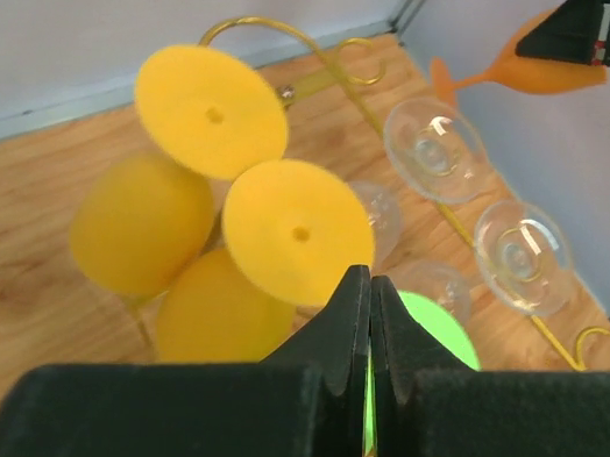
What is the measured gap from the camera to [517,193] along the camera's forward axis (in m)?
0.881

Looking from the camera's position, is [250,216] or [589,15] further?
[589,15]

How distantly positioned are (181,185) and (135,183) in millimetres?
25

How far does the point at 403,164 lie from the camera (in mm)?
276

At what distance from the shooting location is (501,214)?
0.280 m

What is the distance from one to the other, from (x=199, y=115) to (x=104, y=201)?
0.320 feet

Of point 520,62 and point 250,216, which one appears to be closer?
point 250,216

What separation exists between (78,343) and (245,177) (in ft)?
1.130

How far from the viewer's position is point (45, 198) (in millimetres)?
546

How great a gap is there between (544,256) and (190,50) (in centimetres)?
22.1

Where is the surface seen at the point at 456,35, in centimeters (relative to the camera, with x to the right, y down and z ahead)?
(26.5, -33.8, 84.3)

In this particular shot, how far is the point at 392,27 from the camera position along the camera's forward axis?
91.0 centimetres

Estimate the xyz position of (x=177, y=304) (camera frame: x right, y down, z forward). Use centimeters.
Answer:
(-7.6, 4.6, 31.8)

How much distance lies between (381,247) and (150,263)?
0.398 metres

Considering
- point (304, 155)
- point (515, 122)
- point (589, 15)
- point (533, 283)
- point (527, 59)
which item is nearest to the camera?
point (533, 283)

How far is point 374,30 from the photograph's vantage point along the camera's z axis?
877 mm

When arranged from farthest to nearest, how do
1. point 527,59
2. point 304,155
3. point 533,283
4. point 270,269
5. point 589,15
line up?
point 304,155, point 527,59, point 589,15, point 533,283, point 270,269

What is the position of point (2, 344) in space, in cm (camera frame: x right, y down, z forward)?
(-26.3, 10.2, 47.8)

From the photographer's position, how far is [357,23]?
852 millimetres

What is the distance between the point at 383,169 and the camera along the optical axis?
0.730 metres

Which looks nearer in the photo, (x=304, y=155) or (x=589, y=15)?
(x=589, y=15)

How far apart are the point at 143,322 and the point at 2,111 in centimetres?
27.6

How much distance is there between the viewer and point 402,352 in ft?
0.279
